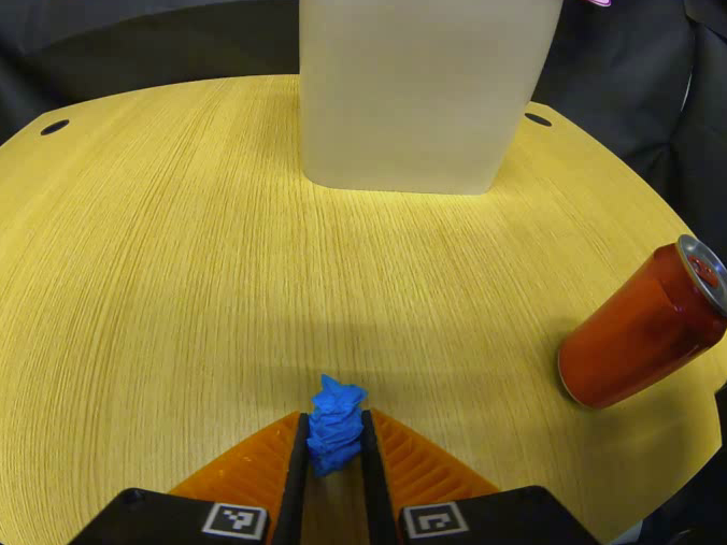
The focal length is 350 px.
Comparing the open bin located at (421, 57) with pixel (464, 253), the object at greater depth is pixel (464, 253).
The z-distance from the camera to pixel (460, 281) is 8.3 inches.
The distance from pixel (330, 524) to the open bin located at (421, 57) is 11.0 inches.
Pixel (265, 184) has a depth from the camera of 9.9 inches.
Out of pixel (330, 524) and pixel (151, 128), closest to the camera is pixel (330, 524).
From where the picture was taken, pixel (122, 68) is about 15.3 inches away.
